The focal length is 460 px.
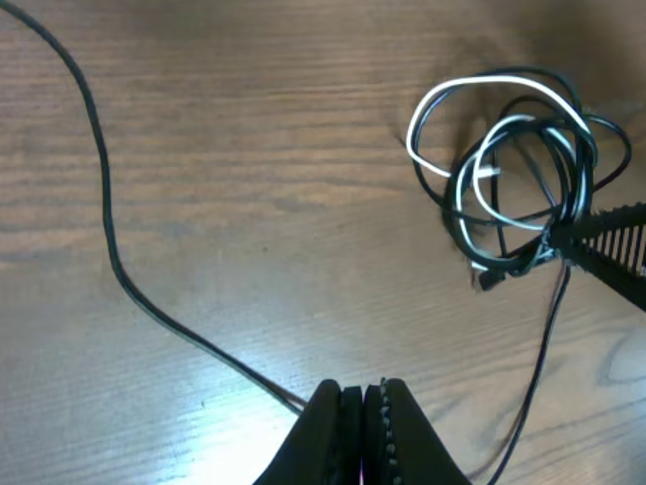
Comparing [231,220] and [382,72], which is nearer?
[231,220]

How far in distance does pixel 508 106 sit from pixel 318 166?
18.4 cm

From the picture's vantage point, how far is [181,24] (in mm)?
331

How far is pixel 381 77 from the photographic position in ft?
1.215

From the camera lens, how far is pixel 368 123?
36.7cm

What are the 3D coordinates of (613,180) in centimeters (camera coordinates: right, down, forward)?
(28.7, -6.1, 43.3)

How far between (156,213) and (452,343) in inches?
10.00

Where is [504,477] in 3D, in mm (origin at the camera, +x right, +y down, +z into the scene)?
(161, 209, 399)

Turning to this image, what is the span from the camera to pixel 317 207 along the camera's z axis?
0.356m

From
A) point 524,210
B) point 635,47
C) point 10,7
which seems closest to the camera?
point 10,7

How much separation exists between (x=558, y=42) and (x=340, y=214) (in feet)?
0.897

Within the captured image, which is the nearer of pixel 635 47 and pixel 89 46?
pixel 89 46

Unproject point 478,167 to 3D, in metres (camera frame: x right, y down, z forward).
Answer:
(0.132, -0.063, 0.382)

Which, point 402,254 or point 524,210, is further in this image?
point 524,210

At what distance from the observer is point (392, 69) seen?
37.3 centimetres

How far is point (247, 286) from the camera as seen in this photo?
0.342m

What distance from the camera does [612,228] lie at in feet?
0.846

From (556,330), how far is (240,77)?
0.350m

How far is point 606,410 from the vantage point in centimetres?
42.9

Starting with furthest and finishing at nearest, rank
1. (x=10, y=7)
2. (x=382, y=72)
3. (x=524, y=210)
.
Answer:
(x=524, y=210) > (x=382, y=72) > (x=10, y=7)

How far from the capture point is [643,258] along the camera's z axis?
238mm

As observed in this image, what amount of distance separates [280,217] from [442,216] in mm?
137
